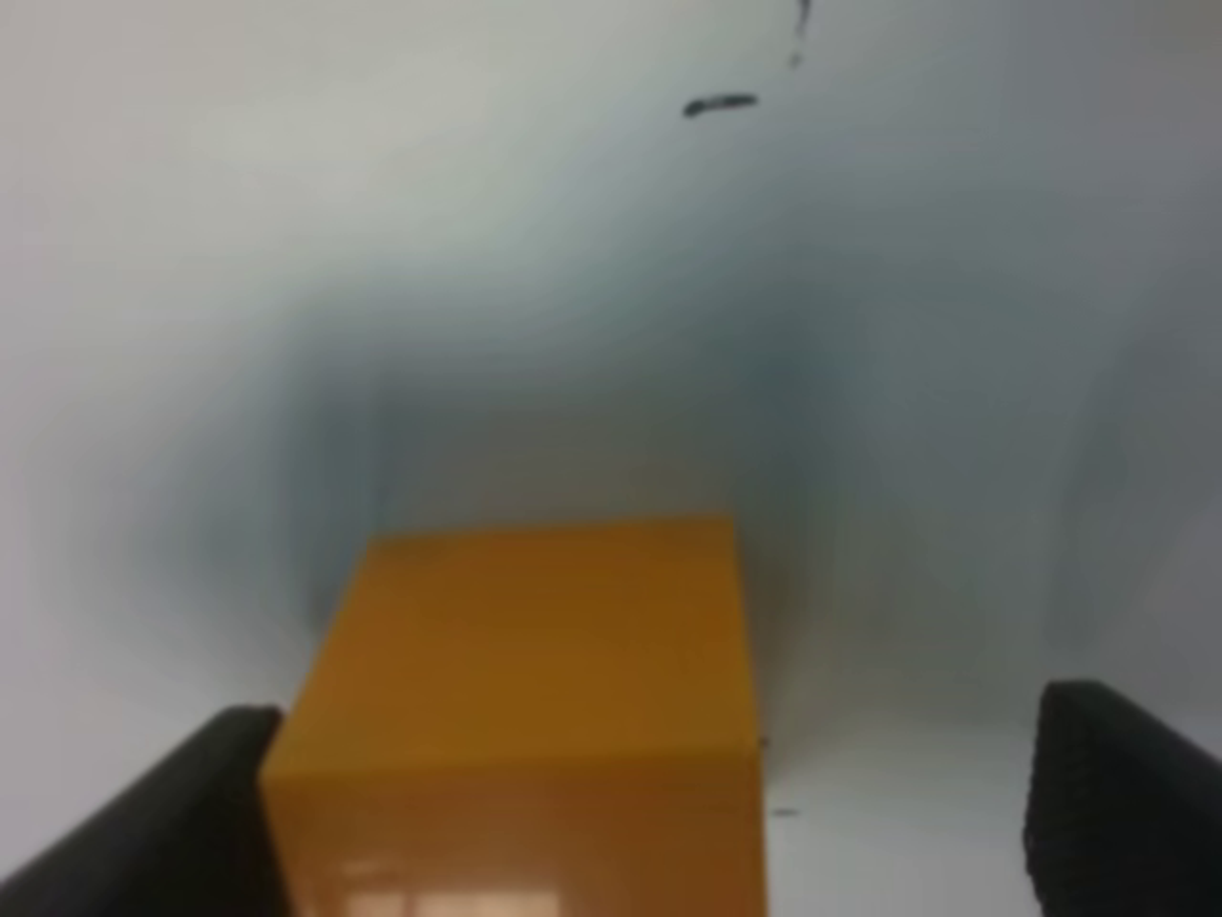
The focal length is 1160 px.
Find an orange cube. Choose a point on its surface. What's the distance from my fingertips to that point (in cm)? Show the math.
Where the fingertips would meet: at (639, 749), depth: about 12.0 cm
Orange cube: at (524, 705), depth: about 9.8 cm
Ahead = object depth - fingertip depth = 9.8 - 12.0 = -2.2 cm
Right of the fingertips: about -1.0 cm
Down from the fingertips: about -0.9 cm
Straight-line distance = sqrt(ahead^2 + right^2 + down^2) = sqrt((-2.2)^2 + (-1.0)^2 + (-0.9)^2) = 2.6 cm
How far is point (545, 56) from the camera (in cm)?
11.1
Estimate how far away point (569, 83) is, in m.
0.112
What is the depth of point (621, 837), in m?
0.095
